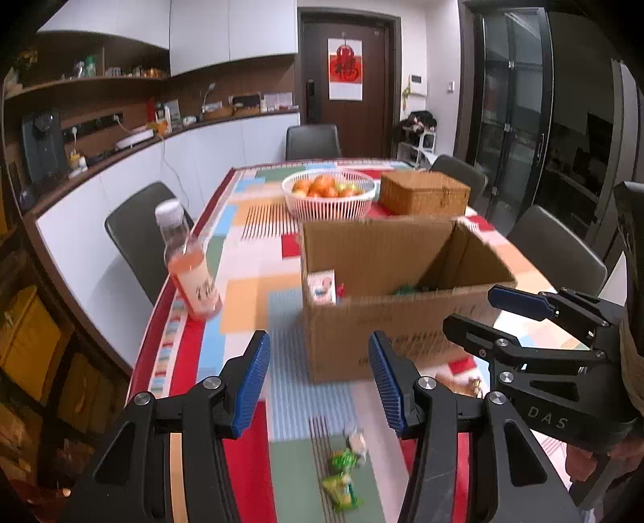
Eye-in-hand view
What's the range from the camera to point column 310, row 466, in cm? 21.0cm
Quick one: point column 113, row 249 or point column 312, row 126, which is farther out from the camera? Point column 312, row 126
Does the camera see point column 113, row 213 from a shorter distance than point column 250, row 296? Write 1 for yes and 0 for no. 0
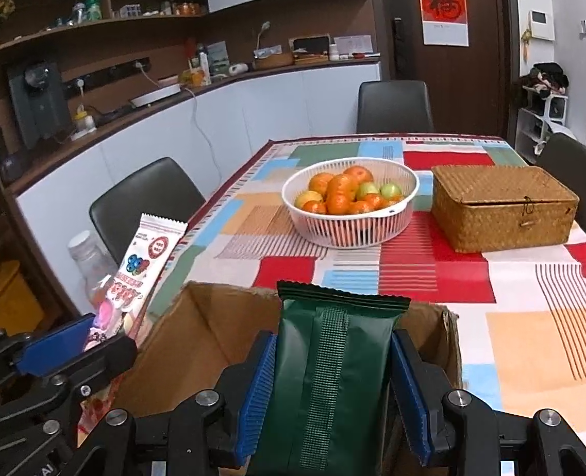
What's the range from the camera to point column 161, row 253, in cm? 15.7cm
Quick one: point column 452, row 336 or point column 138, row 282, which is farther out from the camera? Point column 452, row 336
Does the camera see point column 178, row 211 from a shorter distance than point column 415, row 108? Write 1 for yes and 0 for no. 1
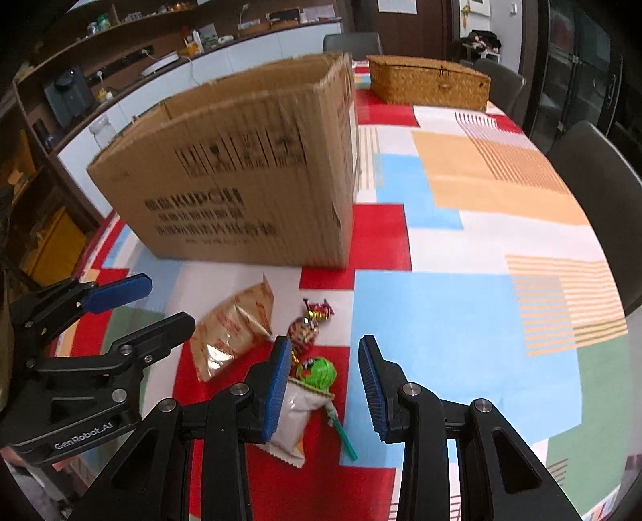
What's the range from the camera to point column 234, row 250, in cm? 20.9cm
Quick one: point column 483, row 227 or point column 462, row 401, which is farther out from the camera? Point column 483, row 227
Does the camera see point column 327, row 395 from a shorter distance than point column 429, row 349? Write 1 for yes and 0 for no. 1
